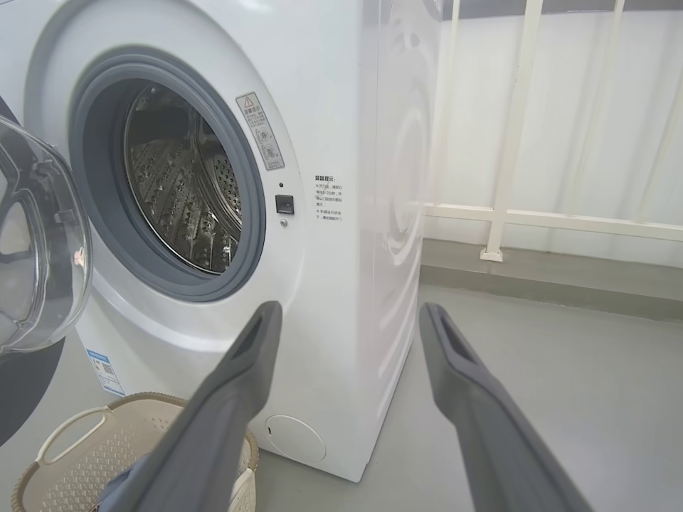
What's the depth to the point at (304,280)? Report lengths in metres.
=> 0.422 m
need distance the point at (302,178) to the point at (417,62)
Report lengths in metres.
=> 0.273 m
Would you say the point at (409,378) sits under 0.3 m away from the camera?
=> no
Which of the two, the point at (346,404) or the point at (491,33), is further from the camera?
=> the point at (491,33)
